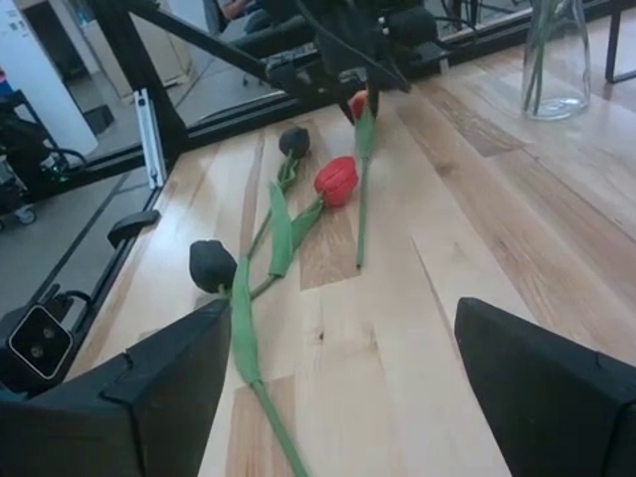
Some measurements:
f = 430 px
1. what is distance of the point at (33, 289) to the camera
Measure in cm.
Approximately 227.5 cm
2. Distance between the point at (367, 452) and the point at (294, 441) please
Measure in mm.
Approximately 39 mm
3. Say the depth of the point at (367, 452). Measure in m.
Approximately 0.204 m
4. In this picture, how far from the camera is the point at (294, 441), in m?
Approximately 0.219 m
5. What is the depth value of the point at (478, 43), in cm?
Approximately 62.5 cm
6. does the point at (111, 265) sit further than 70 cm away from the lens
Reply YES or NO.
NO
